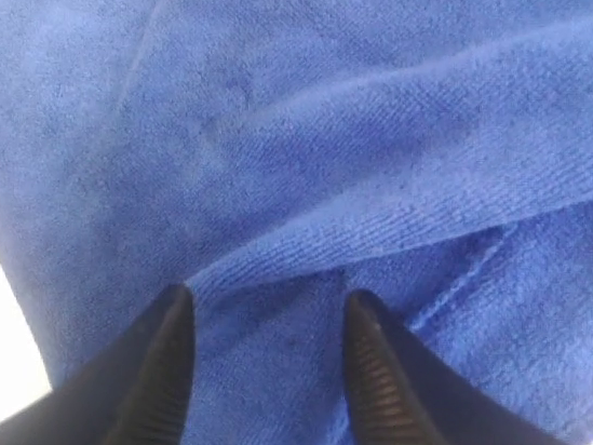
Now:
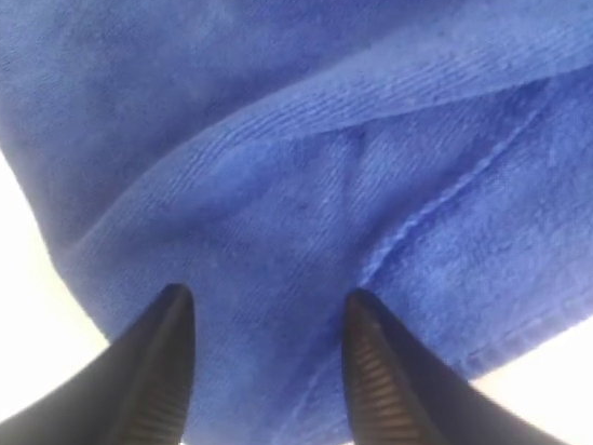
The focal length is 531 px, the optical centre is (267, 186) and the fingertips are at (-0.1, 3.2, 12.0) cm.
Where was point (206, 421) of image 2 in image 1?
out of view
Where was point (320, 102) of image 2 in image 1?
[297, 250]
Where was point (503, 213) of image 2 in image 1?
[480, 348]
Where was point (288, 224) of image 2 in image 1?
[279, 360]
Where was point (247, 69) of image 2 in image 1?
[236, 211]
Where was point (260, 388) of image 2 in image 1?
out of view
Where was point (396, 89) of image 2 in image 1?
[365, 238]
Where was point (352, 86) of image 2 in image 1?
[325, 236]
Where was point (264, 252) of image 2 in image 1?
[258, 389]
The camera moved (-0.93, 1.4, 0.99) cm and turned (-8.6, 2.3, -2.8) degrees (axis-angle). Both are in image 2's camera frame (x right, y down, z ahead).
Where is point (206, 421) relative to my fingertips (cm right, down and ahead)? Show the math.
Match in image 1: out of view, so can't triangulate
Depth ≈ 13.9 cm
Right of the camera = (x − centre x) × depth / focal length = (206 − 267) × 13.9 / 531 = -1.6 cm
Down from the camera = (y − centre y) × depth / focal length = (421 − 186) × 13.9 / 531 = 6.2 cm
From the fingertips = (right, down, depth) − fingertips = (-1.6, 6.2, 13.9) − (-0.1, 3.2, 12.0) = (-1.5, 3.0, 1.9) cm
Would the fingertips close on that exact spot? no
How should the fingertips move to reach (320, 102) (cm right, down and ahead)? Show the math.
Match in image 1: (297, 250)
Lens distortion: small
With the camera's turn undone = (297, 250) rotated by (8.6, -2.3, 2.8) degrees = (274, 171)
Shift in y = 171 − 102 = 69 px
Pixels from centre = 171 − 186 = -15 px
Depth = (focal length × move down − pixels from centre × move ahead) / shift = (531 × 1.4 − (-15) × 0.99) / 69 = (743.4 − (-14.85)) / 69 = 758.25 / 69 = 11.0 cm
Right of the camera = (x − centre x) × depth / focal length = (320 − 267) × 11.0 / 531 = 1.1 cm
Down from the camera = (y − centre y) × depth / focal length = (102 − 186) × 11.0 / 531 = -1.7 cm
From the fingertips = (right, down, depth) − fingertips = (1.1, -1.7, 11.0) − (-0.1, 3.2, 12.0) = (1.2, -4.9, -1.0) cm
Would the fingertips close on that exact spot? no
